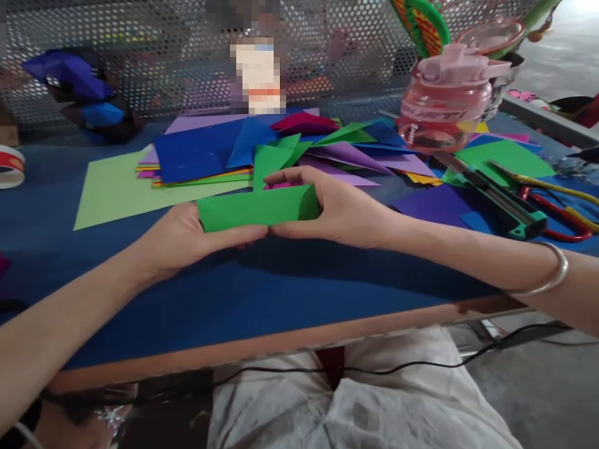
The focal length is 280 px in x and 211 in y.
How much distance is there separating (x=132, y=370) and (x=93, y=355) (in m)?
0.036

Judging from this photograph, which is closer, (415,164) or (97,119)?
(415,164)

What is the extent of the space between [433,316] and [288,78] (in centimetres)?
67.0

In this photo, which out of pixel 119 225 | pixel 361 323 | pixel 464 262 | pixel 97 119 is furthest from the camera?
pixel 97 119

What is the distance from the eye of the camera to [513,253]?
202mm

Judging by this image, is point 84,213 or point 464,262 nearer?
point 464,262

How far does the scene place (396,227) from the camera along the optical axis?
8.51 inches

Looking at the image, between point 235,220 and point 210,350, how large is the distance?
0.142 meters

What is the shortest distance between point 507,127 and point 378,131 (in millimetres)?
235

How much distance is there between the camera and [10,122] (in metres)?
0.509

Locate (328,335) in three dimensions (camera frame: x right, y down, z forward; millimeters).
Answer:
(25, 123, 246)

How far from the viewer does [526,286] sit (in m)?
0.210

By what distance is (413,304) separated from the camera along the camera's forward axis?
25.8 centimetres

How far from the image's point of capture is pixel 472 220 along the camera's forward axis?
0.315 meters

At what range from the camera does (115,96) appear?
482 millimetres

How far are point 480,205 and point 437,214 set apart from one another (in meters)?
0.053

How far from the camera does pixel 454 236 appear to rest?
21.2cm

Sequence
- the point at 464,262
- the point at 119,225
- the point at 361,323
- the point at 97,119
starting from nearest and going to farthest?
the point at 464,262 → the point at 361,323 → the point at 119,225 → the point at 97,119

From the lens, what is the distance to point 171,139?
503 millimetres

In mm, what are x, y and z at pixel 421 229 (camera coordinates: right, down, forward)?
(95, 5, 215)

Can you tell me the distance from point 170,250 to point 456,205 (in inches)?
12.45

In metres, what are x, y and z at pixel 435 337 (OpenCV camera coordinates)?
(0.238, 0.256, 0.502)

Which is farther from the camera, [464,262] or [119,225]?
[119,225]
